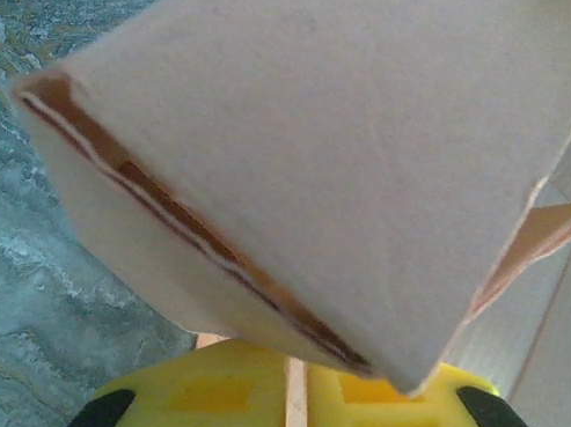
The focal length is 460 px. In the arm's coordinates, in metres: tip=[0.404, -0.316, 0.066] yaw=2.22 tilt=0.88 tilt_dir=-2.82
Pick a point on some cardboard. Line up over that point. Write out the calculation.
Cardboard: at (307, 152)
Going straight down, the gripper lands at: (292, 344)
Error right in the image ~ -0.019 m, ignoring height (the point only appears right of the landing spot because of the viewpoint)
Error up in the image ~ 0.018 m
Image right, in the arm's axes = (cos(yaw), sin(yaw)) = (cos(2.22), sin(2.22)) = (-0.605, 0.797)
Image up, in the arm's axes = (-sin(yaw), cos(yaw)) = (-0.797, -0.605)
Move = error right * image right + error up * image up = -0.019 * (-0.605, 0.797) + 0.018 * (-0.797, -0.605) = (-0.003, -0.026) m
Target = tip + move = (0.404, -0.316) + (-0.003, -0.026) = (0.401, -0.342) m
Length of the move = sqrt((-0.003)**2 + (-0.026)**2) = 0.026 m
Already lined up (within 0.02 m)? 0.026 >= 0.02, so no
